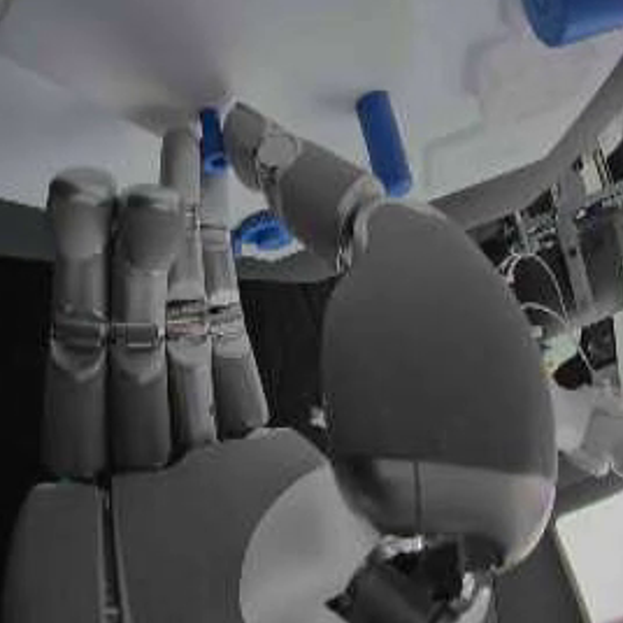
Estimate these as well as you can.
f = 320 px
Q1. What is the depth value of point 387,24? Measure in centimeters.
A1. The camera is 9.9cm from point 387,24.

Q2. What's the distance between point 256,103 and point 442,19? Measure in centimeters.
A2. Roughly 8.6cm in a straight line.

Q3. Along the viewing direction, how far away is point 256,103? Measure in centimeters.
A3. I'd estimate 12.2cm.

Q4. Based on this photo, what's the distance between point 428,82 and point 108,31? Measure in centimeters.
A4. Close to 14.9cm.

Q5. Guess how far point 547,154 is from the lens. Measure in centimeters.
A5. Its depth is about 30.6cm.

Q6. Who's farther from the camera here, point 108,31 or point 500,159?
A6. Point 500,159 is deeper.

